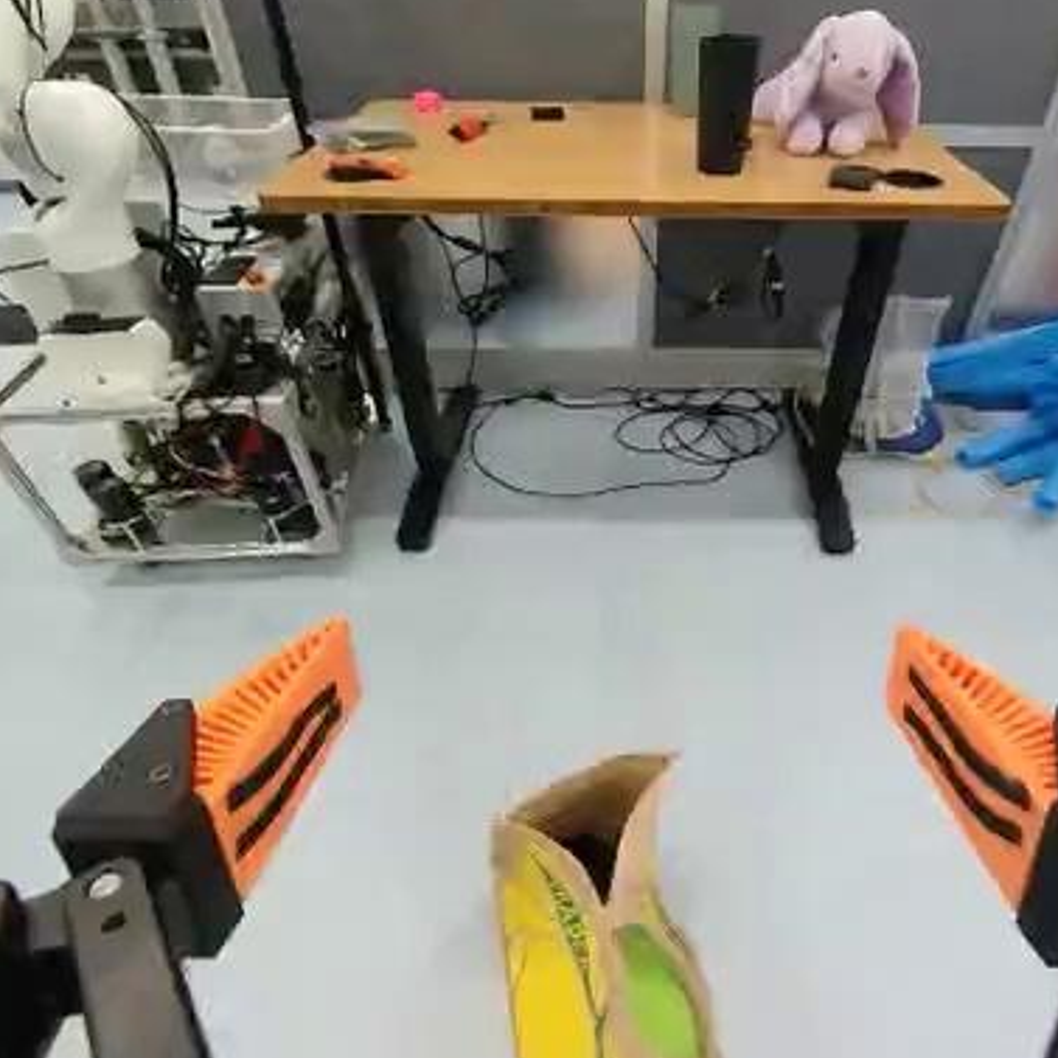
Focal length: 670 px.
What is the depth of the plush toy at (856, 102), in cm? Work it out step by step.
Real size ≈ 22.6 cm
Opposite edges: (800, 49), (900, 144)
Size in pixels = √((900 − 800)² + (144 − 49)²) = 138 px
Depth = focal length × real size / size in pixels = 670 × 22.6 / 138 = 109.7 cm
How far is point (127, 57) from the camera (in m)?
2.877
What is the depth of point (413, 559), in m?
1.357
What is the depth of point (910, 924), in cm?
87.9
